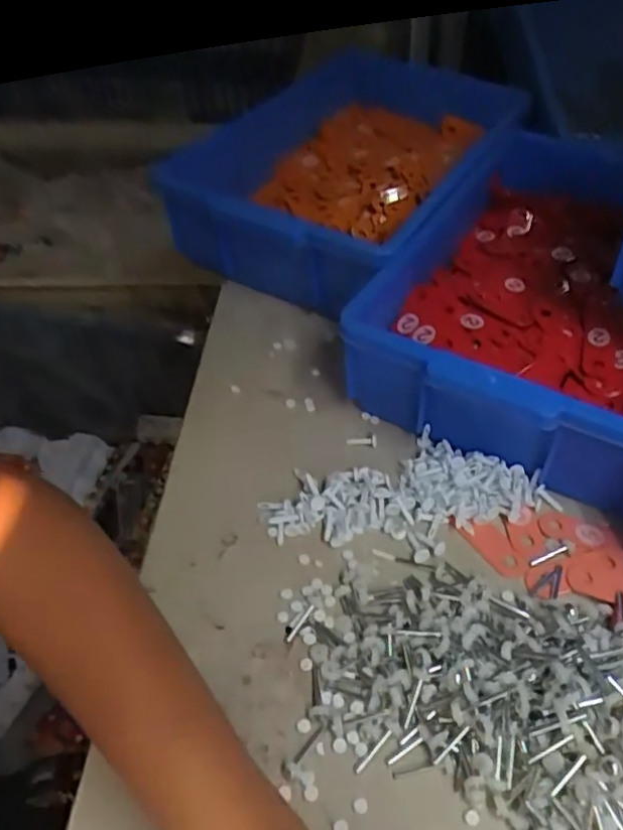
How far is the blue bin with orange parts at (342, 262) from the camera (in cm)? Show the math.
Edges: (154, 181), (527, 98)
Actual size ≈ 37.2 cm
Apparent size = √((527 − 154)² + (181 − 98)²) = 382 px
Focal length ≈ 650 px
Depth = focal length × actual size ÷ apparent size = 650 × 37.2 ÷ 382 = 63.3 cm
